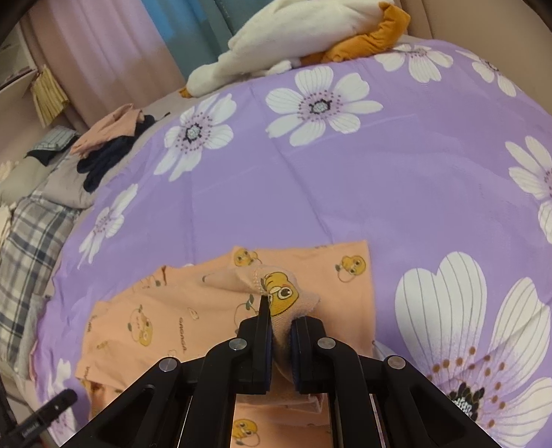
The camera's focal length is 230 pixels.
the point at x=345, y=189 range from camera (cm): 24.8
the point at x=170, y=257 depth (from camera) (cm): 28.4
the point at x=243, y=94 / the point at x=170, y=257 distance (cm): 39.5
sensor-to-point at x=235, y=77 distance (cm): 65.0
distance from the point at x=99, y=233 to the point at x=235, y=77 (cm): 62.7
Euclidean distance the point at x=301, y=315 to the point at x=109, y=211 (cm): 63.2
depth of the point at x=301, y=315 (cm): 10.2
